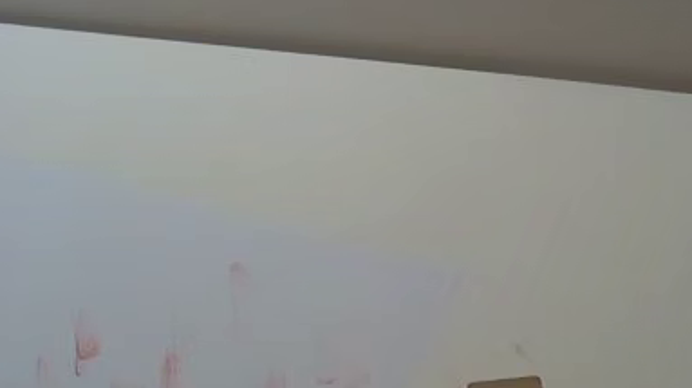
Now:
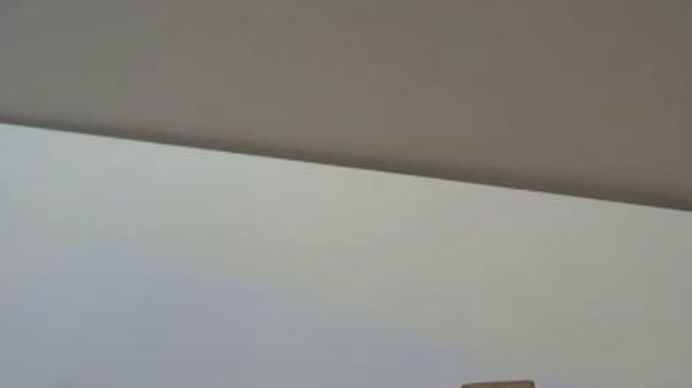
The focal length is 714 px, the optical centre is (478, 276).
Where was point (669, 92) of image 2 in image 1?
out of view
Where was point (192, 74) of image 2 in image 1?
out of view
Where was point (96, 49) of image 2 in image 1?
out of view
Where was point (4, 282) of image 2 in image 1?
out of view
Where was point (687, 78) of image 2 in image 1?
out of view
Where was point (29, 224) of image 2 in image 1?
out of view
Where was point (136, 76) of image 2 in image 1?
out of view
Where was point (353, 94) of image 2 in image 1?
out of view
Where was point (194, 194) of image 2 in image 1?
out of view
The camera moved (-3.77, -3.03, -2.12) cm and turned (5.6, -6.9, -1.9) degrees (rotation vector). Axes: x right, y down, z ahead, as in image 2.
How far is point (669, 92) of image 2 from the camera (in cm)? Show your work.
In image 1: out of view, so can't triangulate
Estimated depth ≈ 33.4 cm
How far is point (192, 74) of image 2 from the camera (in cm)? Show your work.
In image 1: out of view, so can't triangulate
Estimated depth ≈ 41.1 cm
